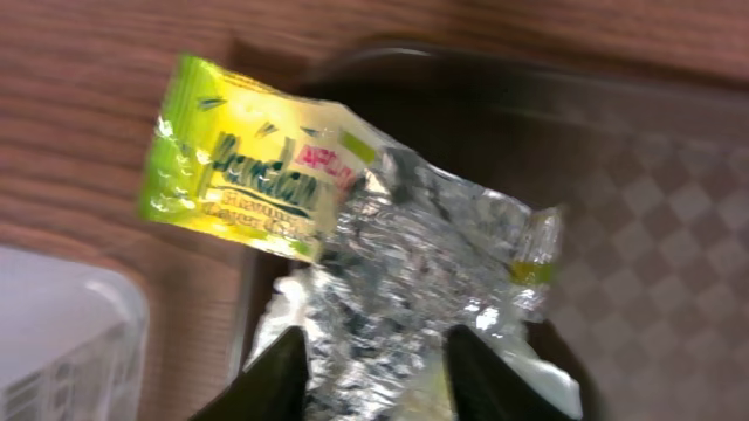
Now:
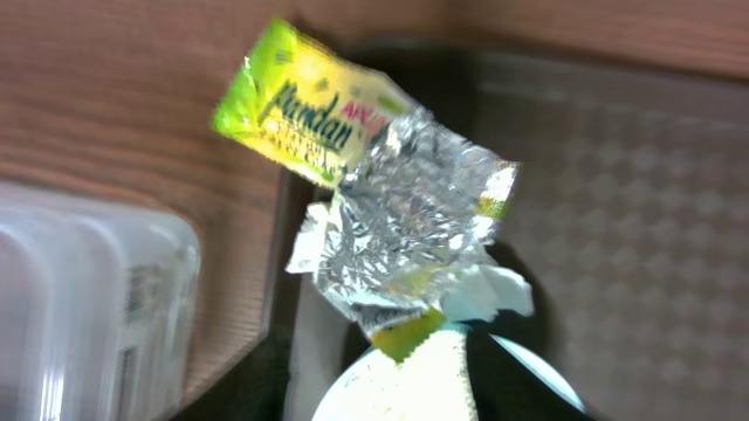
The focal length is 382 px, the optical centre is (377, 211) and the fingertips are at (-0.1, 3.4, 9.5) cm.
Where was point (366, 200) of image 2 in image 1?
[357, 272]
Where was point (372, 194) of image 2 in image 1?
[364, 261]
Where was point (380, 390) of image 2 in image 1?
out of view
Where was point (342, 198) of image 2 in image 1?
[324, 275]
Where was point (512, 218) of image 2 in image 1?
[556, 283]
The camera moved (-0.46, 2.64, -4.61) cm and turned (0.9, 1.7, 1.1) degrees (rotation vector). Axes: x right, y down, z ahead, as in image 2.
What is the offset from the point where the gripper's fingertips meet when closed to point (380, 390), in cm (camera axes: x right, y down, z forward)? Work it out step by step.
Same point in image 1: out of view, so can't triangulate
Depth by eye ≈ 14.7 cm
Right of the camera = (x − centre x) × depth / focal length = (380 − 377) × 14.7 / 382 = 0.1 cm
Down from the camera = (y − centre y) × depth / focal length = (390 − 211) × 14.7 / 382 = 6.9 cm
From the fingertips = (right, down, depth) − fingertips = (0.1, 6.9, 14.7) − (-0.1, 3.4, 9.5) = (0.2, 3.5, 5.2) cm
Between the fingers? no
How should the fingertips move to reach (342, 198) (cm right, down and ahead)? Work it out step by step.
Same point in image 1: (324, 275)
Lens distortion: small
With the camera's turn undone = (324, 275) rotated by (-0.9, -1.7, -1.1) degrees = (314, 283)
Disparity in y = 283 − 198 = 85 px
Pixels from centre = 283 − 211 = 72 px
Depth = (focal length × move down − pixels from centre × move ahead) / disparity = (382 × 2.64 − 72 × (-4.61)) / 85 = (1008.48 − (-331.92)) / 85 = 1340.4 / 85 = 15.8 cm
Right of the camera = (x − centre x) × depth / focal length = (342 − 377) × 15.8 / 382 = -1.4 cm
Down from the camera = (y − centre y) × depth / focal length = (198 − 211) × 15.8 / 382 = -0.5 cm
From the fingertips = (right, down, depth) − fingertips = (-1.4, -0.5, 15.8) − (-0.1, 3.4, 9.5) = (-1.3, -3.9, 6.3) cm
Between the fingers? no
